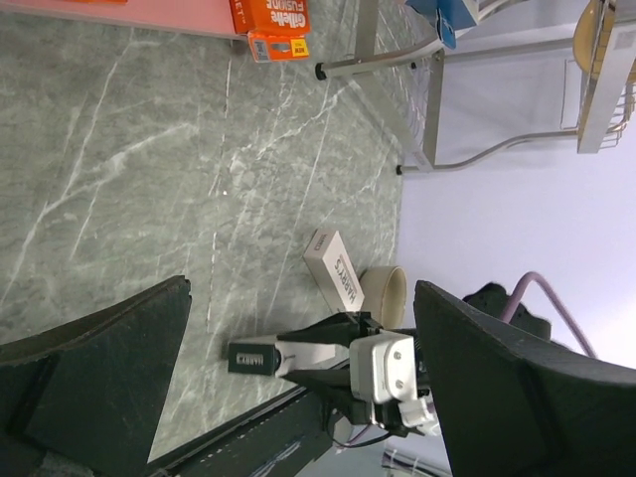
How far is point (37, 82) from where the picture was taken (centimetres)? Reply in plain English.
Somewhere near 25 cm.
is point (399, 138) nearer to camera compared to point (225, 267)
No
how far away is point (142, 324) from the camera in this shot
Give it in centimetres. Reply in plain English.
Roughly 11 cm.
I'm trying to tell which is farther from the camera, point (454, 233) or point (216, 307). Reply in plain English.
I think point (454, 233).
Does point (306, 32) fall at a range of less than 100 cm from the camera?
Yes
